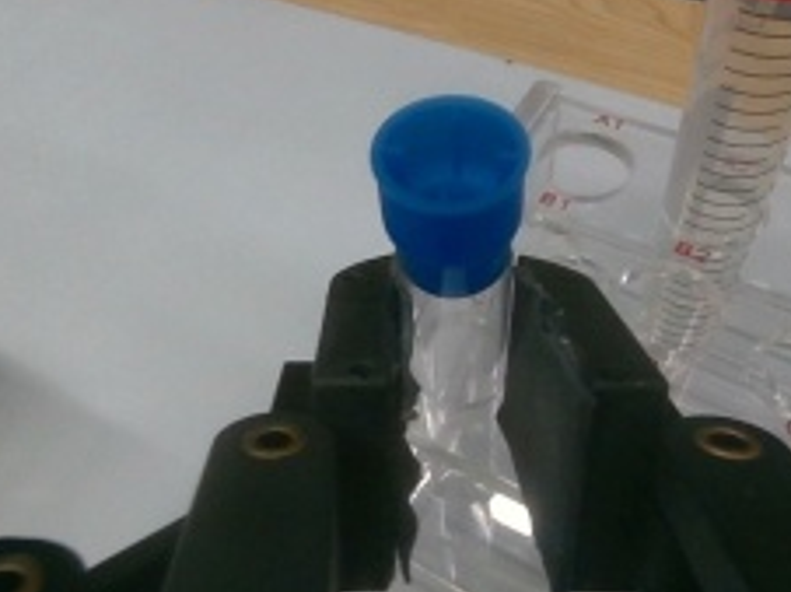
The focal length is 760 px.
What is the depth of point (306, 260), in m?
0.226
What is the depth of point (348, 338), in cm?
8.1
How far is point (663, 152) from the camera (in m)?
0.143
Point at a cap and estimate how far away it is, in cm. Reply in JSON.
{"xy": [449, 148], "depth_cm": 7.2}
